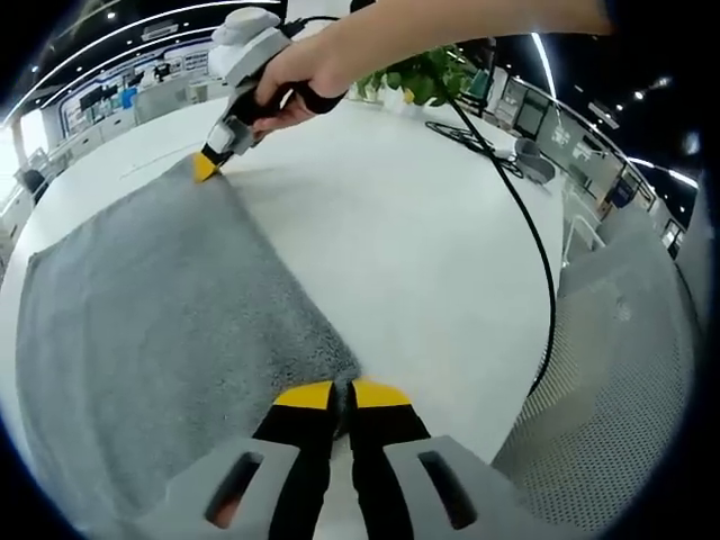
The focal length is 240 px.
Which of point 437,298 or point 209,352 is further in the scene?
point 437,298

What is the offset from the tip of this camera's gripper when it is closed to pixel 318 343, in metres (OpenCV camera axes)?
(-0.016, -0.011, 0.006)

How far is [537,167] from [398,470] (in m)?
0.709

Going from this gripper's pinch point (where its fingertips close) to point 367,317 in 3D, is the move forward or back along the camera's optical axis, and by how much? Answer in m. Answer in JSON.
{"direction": "forward", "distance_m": 0.031}

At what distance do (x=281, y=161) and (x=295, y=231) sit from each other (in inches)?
5.78

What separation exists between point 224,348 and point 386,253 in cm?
14.1

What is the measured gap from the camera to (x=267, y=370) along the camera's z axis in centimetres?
11.5

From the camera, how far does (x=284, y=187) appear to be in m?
0.241

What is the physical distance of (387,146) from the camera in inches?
14.50

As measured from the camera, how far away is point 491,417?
117 mm

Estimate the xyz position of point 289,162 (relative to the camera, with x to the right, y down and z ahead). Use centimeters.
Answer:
(-8.1, -14.6, 28.2)

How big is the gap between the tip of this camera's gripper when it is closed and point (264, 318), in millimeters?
55

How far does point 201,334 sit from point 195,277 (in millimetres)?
46

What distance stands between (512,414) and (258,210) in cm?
27.2

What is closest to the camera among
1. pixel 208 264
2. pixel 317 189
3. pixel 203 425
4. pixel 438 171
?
pixel 203 425

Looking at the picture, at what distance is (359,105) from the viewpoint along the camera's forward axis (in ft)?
2.035

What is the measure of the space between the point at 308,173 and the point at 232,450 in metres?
0.277

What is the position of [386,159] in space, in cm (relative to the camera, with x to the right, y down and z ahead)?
(5.3, -17.3, 32.9)

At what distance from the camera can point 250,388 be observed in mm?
107

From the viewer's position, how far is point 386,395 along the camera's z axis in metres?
0.093

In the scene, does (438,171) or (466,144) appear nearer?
(438,171)

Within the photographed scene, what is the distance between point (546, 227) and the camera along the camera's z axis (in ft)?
1.018

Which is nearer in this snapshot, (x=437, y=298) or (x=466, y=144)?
(x=437, y=298)

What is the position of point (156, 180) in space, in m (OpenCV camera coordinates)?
(-0.259, -0.125, 0.221)

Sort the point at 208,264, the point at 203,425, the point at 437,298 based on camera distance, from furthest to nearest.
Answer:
the point at 437,298 > the point at 208,264 > the point at 203,425

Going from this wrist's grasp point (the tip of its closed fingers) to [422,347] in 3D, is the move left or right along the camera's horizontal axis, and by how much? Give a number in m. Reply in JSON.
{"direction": "right", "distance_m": 0.049}

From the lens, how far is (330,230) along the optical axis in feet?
0.672
